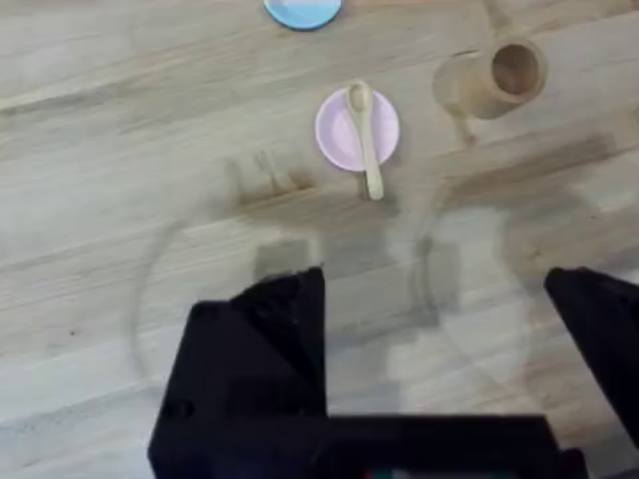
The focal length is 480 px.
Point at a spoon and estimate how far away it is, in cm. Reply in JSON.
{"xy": [358, 93], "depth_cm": 45.0}
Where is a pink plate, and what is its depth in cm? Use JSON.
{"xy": [337, 139], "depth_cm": 45.9}
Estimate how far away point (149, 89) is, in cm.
44.7
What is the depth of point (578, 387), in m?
0.489
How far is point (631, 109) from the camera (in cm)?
48.9
